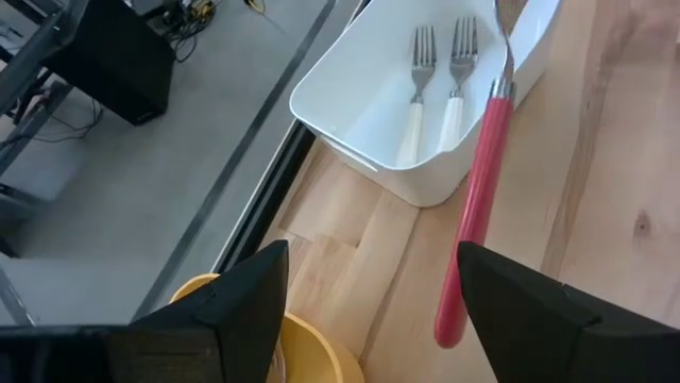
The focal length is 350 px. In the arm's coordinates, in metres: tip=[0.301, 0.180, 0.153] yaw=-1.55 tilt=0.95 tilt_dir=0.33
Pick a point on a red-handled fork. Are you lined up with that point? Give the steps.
Red-handled fork: pixel (476, 223)
Where the gripper would land if lowered straight down: (450, 331)
Gap right in the image ≈ 0.031 m
Gap up in the image ≈ 0.018 m
Image right, in the arm's axes = (cos(yaw), sin(yaw)) = (cos(-1.55), sin(-1.55)) = (0.021, -1.000)
Image up, in the arm's axes = (-sin(yaw), cos(yaw)) = (1.000, 0.021)
Move = gap right × image right + gap up × image up = 0.031 × (0.021, -1.000) + 0.018 × (1.000, 0.021) = (0.019, -0.031) m
New position = tip + move = (0.301, 0.180) + (0.019, -0.031) = (0.320, 0.149) m
Distance to move = √(0.019² + (-0.031)²) = 0.036 m
Lined up (within 0.02 m)? 0.036 ≥ 0.02, so no
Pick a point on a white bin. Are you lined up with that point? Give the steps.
White bin: pixel (372, 96)
Where the gripper would land if lowered straight down: (450, 331)
Gap right in the image ≈ -0.039 m
Gap up in the image ≈ 0.220 m
Image right, in the arm's axes = (cos(yaw), sin(yaw)) = (cos(-1.55), sin(-1.55)) = (0.021, -1.000)
Image up, in the arm's axes = (-sin(yaw), cos(yaw)) = (1.000, 0.021)
Move = gap right × image right + gap up × image up = -0.039 × (0.021, -1.000) + 0.220 × (1.000, 0.021) = (0.219, 0.044) m
New position = tip + move = (0.301, 0.180) + (0.219, 0.044) = (0.520, 0.224) m
Distance to move = √(0.219² + 0.044²) = 0.223 m
Lined up (within 0.02 m)? 0.223 ≥ 0.02, so no
